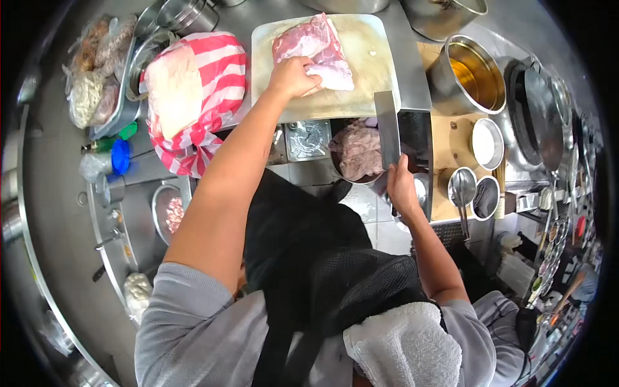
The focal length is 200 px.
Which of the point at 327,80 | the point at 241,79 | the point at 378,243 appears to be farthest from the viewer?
the point at 378,243

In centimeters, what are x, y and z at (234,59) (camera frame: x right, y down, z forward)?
(-20.6, -39.4, 44.6)

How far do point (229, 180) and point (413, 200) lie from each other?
38.0cm

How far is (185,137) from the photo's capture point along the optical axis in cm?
49.1

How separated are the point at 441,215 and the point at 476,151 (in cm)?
25.1

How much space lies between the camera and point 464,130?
0.499 meters

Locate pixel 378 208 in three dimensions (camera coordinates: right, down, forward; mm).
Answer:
(532, 87, 1398)

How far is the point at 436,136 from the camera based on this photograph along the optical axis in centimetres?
52.9

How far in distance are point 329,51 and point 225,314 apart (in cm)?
55.3

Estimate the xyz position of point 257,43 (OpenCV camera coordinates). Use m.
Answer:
(-0.143, -0.458, 0.452)

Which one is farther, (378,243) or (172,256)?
(378,243)

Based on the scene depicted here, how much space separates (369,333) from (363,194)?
1.292m

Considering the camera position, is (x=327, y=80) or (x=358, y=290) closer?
(x=358, y=290)

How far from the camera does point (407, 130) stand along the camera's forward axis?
91.3cm

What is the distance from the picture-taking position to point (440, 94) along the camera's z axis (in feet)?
1.382

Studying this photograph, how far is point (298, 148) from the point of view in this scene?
1012mm

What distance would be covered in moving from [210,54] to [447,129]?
2.476 ft

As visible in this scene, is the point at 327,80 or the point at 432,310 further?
the point at 327,80

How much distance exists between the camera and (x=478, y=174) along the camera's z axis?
0.517m

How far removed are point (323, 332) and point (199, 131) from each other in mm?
549

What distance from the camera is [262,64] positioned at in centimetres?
45.7

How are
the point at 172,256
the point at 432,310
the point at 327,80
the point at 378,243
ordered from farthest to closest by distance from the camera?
the point at 378,243
the point at 327,80
the point at 172,256
the point at 432,310

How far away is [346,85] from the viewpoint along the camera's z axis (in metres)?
0.395
